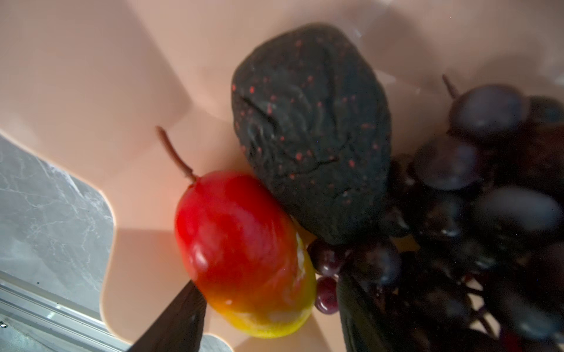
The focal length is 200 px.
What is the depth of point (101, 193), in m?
0.078
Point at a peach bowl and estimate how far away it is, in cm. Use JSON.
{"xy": [91, 61], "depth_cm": 6.0}
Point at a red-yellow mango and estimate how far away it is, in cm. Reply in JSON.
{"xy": [244, 253], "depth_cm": 7.1}
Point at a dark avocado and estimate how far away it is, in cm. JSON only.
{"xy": [311, 130], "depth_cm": 6.0}
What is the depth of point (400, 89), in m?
0.092
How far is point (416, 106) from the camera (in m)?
0.093
